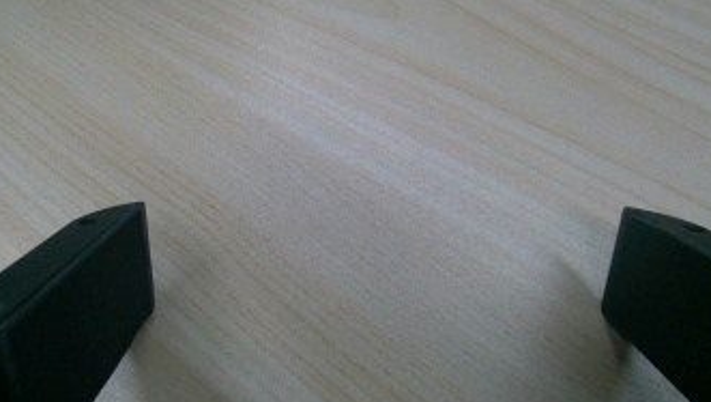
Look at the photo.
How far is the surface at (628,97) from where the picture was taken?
About 12.4 centimetres
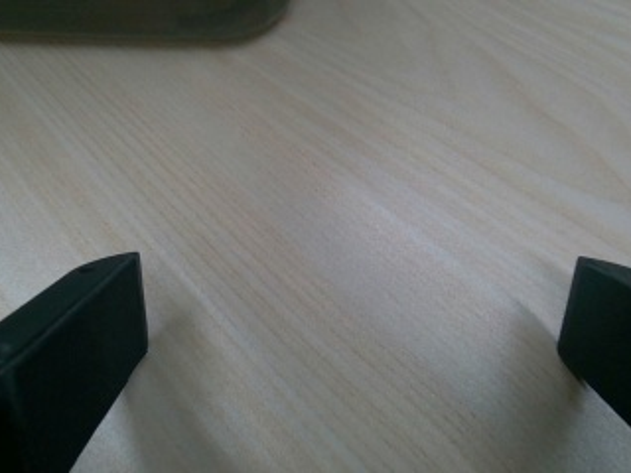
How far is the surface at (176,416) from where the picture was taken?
About 8.9 centimetres
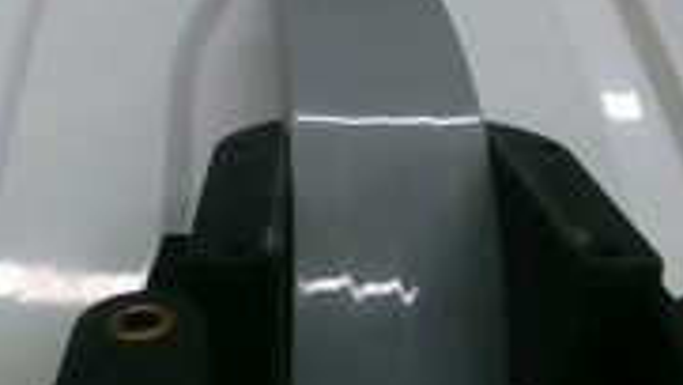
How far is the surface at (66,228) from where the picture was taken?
About 13.6 centimetres
